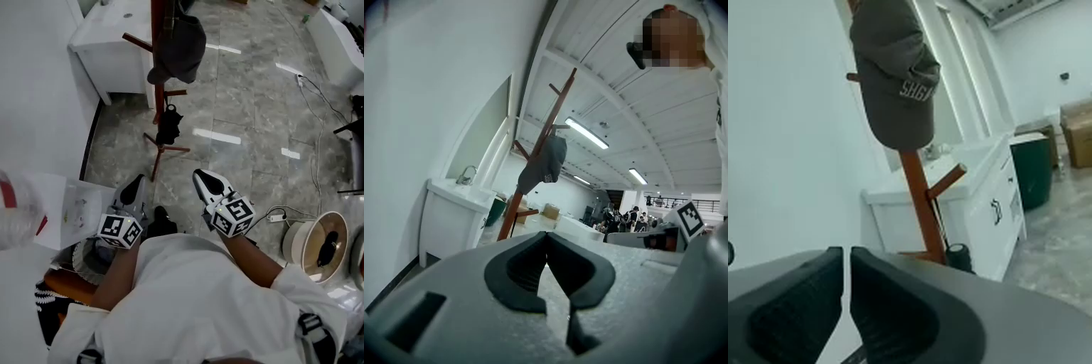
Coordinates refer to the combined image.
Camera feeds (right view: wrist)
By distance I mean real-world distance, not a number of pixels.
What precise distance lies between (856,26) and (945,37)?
101.78 inches

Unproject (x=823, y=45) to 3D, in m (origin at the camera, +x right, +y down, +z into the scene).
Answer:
(-0.430, -0.716, 0.999)

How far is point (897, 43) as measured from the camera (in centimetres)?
25.9

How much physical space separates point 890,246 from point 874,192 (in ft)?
1.00

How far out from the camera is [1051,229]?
180.2 centimetres

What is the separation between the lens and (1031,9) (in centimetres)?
371.9

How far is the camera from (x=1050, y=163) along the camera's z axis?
6.717 ft

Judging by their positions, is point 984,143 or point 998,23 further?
point 998,23

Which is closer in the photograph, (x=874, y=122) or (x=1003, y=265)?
(x=874, y=122)

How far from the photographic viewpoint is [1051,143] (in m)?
2.79

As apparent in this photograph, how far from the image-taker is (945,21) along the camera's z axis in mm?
2846

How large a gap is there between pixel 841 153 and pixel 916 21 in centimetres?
85.7

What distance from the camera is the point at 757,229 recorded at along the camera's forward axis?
28.06 inches

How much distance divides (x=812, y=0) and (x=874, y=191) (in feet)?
3.69

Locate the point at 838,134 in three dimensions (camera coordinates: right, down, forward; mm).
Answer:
(-337, -221, 1042)

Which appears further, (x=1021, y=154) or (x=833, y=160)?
(x=1021, y=154)

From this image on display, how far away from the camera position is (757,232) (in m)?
0.71
